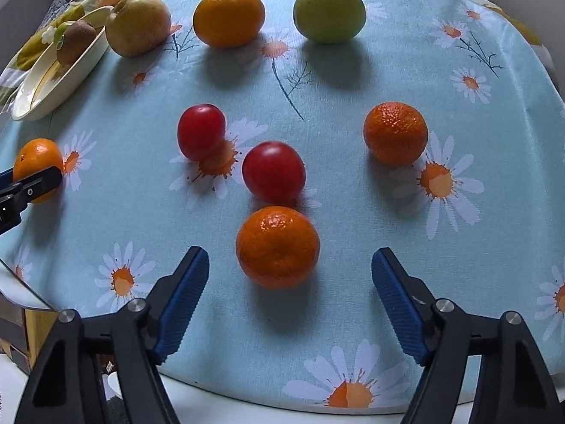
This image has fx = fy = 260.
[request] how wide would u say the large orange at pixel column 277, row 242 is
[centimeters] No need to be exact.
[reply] It measures about 4 centimeters.
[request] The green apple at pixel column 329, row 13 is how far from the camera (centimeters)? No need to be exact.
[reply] Looks like 15 centimeters.
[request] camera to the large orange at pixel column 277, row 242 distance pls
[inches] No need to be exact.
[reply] Roughly 4 inches.
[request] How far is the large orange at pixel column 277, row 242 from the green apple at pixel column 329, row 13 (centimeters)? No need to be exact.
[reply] The distance is about 15 centimeters.
